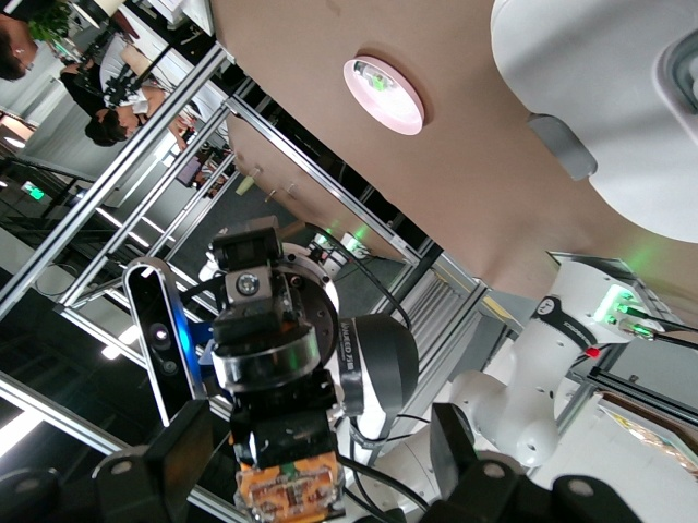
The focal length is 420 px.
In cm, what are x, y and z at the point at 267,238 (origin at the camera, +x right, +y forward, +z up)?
(-5.6, 28.2, 1.7)

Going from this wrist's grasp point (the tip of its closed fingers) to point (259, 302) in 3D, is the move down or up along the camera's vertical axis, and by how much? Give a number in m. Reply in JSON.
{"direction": "up", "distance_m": 0.036}

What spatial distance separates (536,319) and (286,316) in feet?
2.266

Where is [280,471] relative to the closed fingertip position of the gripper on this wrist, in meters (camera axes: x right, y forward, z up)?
(-0.028, 0.069, -0.056)

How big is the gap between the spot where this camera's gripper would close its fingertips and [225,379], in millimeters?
92

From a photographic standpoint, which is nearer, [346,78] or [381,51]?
[381,51]

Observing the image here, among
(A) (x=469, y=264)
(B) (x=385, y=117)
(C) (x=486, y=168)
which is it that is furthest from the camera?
(A) (x=469, y=264)

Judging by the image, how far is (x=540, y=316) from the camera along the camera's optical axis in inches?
32.12

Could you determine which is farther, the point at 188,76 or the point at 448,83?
the point at 188,76

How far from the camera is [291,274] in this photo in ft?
1.074

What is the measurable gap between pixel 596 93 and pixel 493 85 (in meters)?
0.344

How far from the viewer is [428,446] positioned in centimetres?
75.4

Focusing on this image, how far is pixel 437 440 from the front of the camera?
0.450ft

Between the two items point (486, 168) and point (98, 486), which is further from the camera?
point (486, 168)

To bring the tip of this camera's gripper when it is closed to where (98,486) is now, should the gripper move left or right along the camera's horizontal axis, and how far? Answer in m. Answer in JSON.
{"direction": "left", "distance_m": 0.051}

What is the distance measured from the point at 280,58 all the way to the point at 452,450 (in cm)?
105.3

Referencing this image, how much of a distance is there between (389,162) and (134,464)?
3.456ft

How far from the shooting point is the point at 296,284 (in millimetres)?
331

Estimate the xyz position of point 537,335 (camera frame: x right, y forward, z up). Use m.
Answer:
(0.351, 0.796, -0.136)

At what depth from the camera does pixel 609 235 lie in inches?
27.35

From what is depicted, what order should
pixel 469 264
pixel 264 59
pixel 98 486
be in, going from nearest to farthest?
1. pixel 98 486
2. pixel 264 59
3. pixel 469 264

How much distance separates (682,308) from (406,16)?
67.4 cm

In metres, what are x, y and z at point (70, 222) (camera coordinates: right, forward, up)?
(-0.828, 1.232, 0.119)

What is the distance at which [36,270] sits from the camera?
124.0 centimetres

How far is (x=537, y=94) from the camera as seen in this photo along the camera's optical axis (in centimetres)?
29.1

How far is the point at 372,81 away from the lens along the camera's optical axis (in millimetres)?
755

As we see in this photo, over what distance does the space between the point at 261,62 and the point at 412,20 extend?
0.665 m
